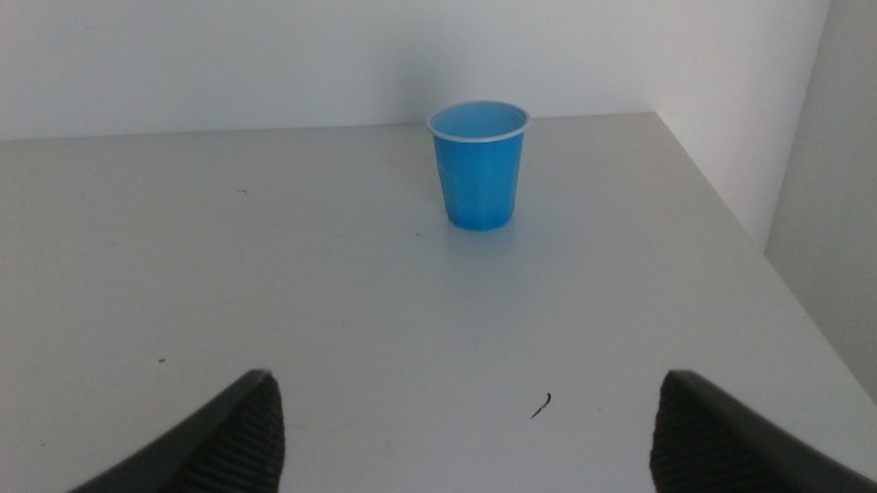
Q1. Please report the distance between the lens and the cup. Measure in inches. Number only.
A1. 16

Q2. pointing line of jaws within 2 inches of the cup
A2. Yes.

